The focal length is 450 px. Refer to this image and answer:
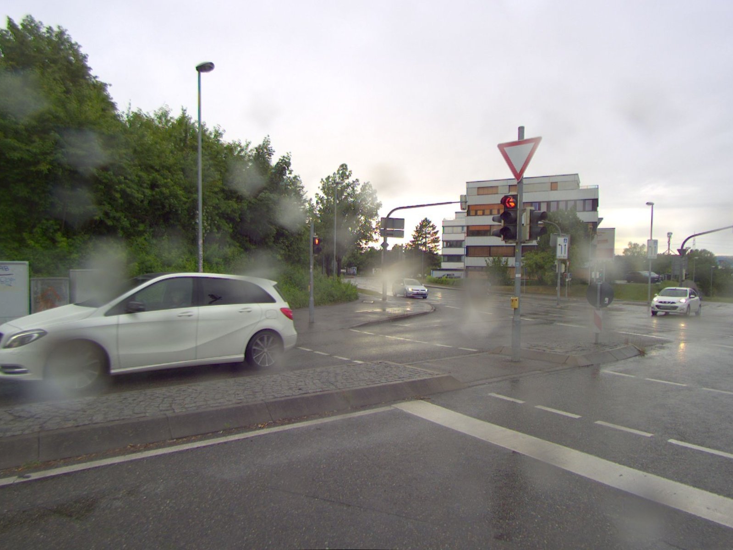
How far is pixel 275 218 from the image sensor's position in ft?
79.0

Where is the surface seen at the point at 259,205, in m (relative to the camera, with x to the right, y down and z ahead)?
(-5.23, -3.23, 21.73)

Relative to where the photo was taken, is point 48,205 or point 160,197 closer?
point 48,205

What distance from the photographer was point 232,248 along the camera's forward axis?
20924 mm

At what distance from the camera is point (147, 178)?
16.4m

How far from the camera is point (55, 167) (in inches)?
500

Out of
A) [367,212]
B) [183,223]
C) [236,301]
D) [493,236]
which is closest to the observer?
[236,301]

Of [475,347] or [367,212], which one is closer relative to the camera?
[475,347]

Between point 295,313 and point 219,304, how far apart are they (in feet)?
4.51

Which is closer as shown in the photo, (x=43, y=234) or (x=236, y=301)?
(x=236, y=301)

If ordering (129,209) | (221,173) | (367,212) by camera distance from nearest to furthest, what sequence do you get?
(129,209)
(221,173)
(367,212)

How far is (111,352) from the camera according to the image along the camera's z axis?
590 cm

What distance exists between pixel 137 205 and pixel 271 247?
8.91 metres

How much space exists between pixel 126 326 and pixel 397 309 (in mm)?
12702

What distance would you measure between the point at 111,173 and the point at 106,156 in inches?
25.0

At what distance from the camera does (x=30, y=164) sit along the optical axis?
40.7 ft

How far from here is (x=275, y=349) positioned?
24.8 feet

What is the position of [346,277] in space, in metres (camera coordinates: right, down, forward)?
(-1.13, 0.17, 25.13)

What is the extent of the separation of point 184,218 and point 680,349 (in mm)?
17050

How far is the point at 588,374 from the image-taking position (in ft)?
34.3

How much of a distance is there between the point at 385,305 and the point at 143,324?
11.5 m

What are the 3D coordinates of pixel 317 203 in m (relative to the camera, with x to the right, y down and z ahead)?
(-6.66, -9.13, 60.18)

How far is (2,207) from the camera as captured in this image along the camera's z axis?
12.4m
